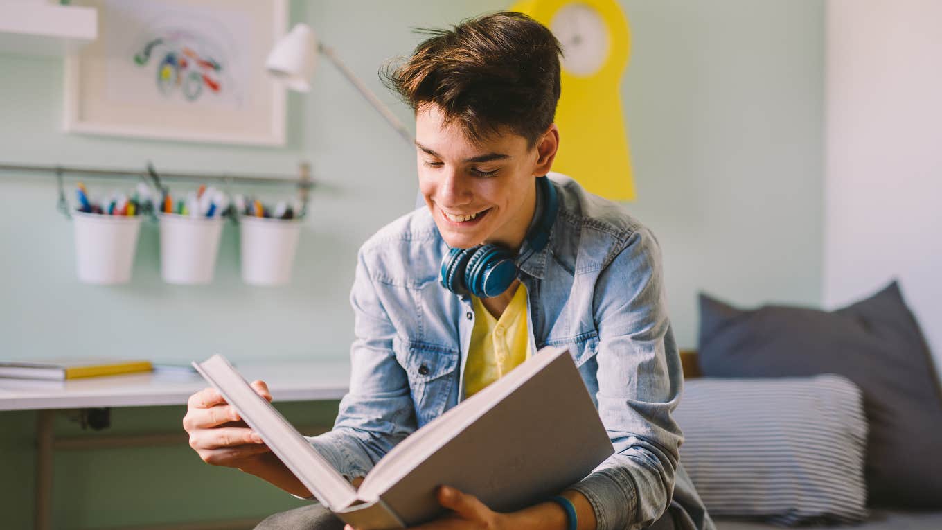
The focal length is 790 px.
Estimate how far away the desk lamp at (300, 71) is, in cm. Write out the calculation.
Edges: (295, 24), (412, 144)
Physical size parallel to the image plane ≈ 38.3 cm
Apparent size = √((412 - 295)² + (144 - 24)²) = 168 px
Depth = focal length · physical size / apparent size = 790 · 38.3 / 168 = 180.1 cm
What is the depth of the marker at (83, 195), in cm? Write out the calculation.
Edges: (78, 182), (87, 212)
Physical size parallel to the image plane ≈ 6.7 cm
Apparent size = √((87 - 78)² + (212 - 182)²) = 31 px
Depth = focal length · physical size / apparent size = 790 · 6.7 / 31 = 170.7 cm
